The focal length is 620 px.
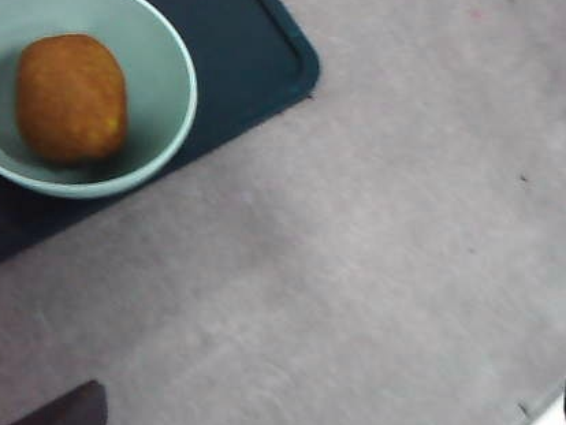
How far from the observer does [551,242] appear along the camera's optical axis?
17.09 inches

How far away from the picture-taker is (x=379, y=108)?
438 millimetres

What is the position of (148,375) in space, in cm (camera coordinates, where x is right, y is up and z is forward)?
(-7.4, -9.1, 34.9)

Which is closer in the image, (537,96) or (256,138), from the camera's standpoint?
(256,138)

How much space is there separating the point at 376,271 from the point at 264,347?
0.292ft

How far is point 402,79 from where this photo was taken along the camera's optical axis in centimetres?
45.0

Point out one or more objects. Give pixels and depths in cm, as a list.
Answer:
- plate (238, 12): 43.3 cm
- orange-brown fruit (70, 96): 33.9 cm
- mint-green bowl (166, 69): 36.5 cm

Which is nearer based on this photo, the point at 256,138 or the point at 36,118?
the point at 36,118

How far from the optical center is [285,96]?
16.44 inches

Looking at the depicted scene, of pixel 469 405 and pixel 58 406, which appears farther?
pixel 469 405

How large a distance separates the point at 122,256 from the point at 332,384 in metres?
0.145

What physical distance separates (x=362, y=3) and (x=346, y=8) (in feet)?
0.048

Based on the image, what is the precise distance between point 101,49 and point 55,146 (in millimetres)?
62

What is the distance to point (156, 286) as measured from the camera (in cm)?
36.6

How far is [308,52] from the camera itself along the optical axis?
430 mm

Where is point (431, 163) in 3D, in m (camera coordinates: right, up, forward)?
(0.105, 0.035, 0.433)

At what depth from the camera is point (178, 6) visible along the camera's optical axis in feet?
1.398

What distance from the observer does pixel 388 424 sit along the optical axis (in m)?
0.368
